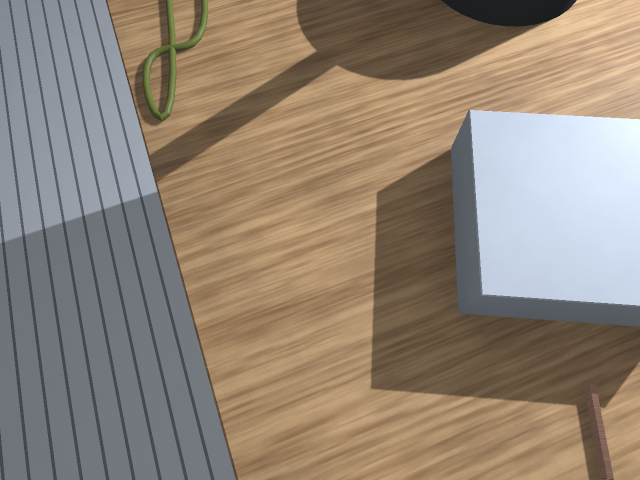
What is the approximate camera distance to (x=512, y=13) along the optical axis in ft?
1.34

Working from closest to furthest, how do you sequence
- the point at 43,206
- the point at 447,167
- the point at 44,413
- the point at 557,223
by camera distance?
the point at 557,223
the point at 447,167
the point at 44,413
the point at 43,206

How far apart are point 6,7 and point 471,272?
6.441ft

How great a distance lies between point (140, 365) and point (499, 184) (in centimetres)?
102.2

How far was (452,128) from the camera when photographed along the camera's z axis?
0.38 m

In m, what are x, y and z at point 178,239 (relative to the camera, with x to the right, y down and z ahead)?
(-0.112, 0.000, 0.340)

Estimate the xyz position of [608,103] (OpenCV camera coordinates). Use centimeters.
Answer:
(25.9, -12.3, 38.6)

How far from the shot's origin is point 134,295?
3.732ft

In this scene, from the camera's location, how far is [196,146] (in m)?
0.37

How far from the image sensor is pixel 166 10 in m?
0.43

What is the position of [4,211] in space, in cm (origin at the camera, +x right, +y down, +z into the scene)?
(-90.8, -8.2, 123.7)

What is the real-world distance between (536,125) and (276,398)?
0.27 metres

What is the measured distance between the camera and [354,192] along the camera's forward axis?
1.163ft

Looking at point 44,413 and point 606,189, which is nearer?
point 606,189

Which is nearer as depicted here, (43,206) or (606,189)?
(606,189)

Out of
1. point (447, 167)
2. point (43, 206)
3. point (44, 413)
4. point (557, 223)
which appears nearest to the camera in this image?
point (557, 223)

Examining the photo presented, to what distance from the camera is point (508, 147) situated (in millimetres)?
309

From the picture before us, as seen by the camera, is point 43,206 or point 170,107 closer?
point 170,107

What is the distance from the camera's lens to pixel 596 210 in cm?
28.9

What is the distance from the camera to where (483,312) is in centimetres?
30.6

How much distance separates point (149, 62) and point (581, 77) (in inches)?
15.83

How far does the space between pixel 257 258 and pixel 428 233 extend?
0.446 ft

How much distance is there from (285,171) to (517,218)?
183mm
